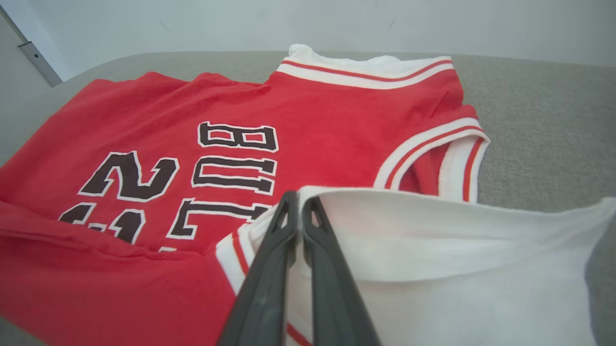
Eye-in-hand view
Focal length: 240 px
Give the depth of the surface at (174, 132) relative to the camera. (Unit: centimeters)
About 16.4 centimeters.
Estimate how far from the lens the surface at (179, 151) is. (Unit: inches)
About 5.9 inches.
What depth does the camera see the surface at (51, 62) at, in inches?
About 26.1 inches.
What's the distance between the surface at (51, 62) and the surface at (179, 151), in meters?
About 0.909 meters.
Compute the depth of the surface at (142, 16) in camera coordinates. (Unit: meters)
About 0.500 meters.
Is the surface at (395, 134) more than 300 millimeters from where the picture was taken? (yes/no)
No.
